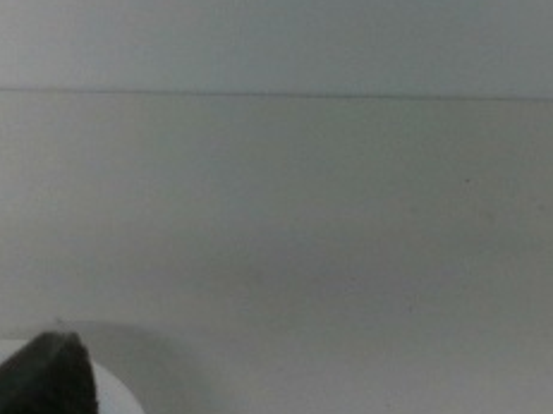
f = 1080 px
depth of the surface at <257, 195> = 63.4 cm
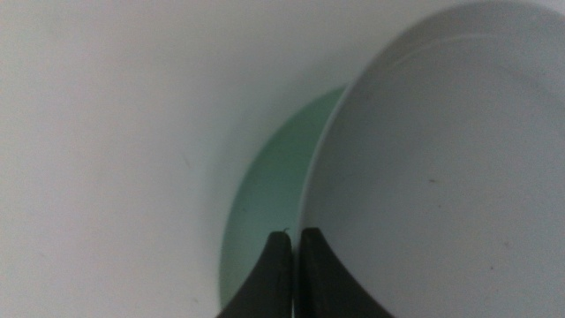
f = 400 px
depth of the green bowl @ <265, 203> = 19.0 cm
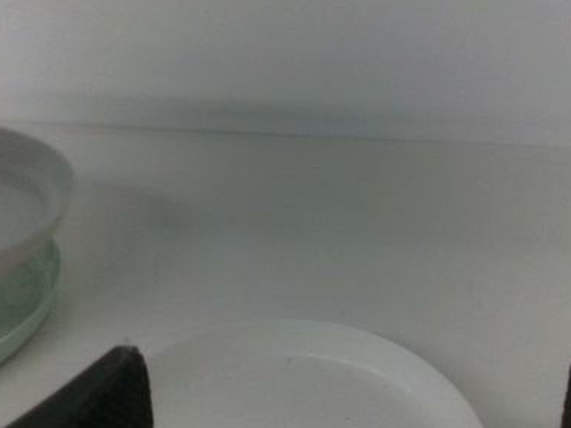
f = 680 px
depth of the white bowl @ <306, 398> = 33.8 cm
